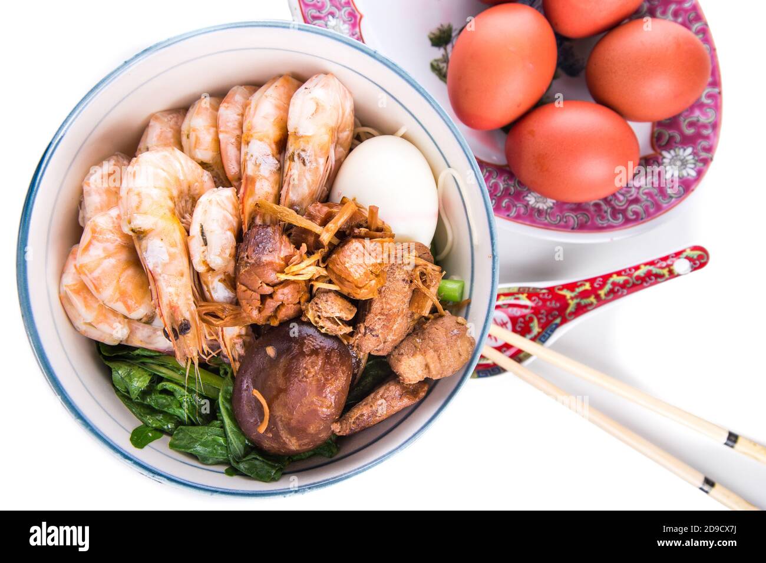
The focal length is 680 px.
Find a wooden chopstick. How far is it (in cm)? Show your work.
Location: (624, 433)
Edge pixels: (484, 348), (758, 509)
Span in the image = sqrt((758 - 484)**2 + (509 - 348)**2) = 318 px
Real span ~ 15.4 cm
Distance = focal length * real span / span in the image = 680 * 15.4 / 318 = 32.9 cm
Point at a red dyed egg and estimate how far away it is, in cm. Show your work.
Location: (573, 152)
Edge pixels: (505, 148), (639, 153)
Span in the image = sqrt((639 - 505)**2 + (153 - 148)**2) = 134 px
Real span ~ 6.0 cm
Distance = focal length * real span / span in the image = 680 * 6.0 / 134 = 30.4 cm
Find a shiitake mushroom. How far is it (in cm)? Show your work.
Location: (291, 387)
Edge pixels: (266, 450), (316, 329)
Span in the image = sqrt((316 - 266)**2 + (450 - 329)**2) = 131 px
Real span ~ 5.0 cm
Distance = focal length * real span / span in the image = 680 * 5.0 / 131 = 26.0 cm
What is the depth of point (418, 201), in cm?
27.1
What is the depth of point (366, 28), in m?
0.322
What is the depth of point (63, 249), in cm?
26.6
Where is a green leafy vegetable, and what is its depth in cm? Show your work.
Location: (192, 412)
Edge pixels: (98, 350), (284, 467)
Span in the image = sqrt((284 - 98)**2 + (467 - 350)**2) = 220 px
Real span ~ 9.0 cm
Distance = focal length * real span / span in the image = 680 * 9.0 / 220 = 27.8 cm
